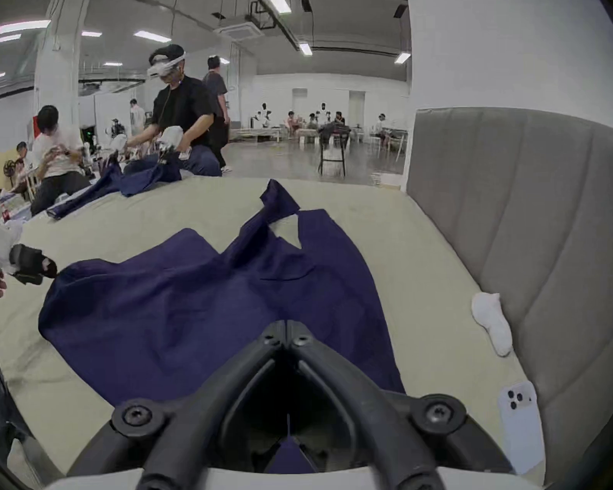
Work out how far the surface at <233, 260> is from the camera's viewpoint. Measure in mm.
Depth: 391 millimetres.

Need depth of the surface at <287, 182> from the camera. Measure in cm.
95.9 centimetres, roughly.

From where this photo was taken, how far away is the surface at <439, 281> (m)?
Somewhere near 0.411 metres.

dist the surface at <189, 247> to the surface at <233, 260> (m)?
My estimate is 0.132 metres.

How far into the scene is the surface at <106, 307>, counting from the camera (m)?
Approximately 0.260 metres.

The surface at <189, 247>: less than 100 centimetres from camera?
Yep.

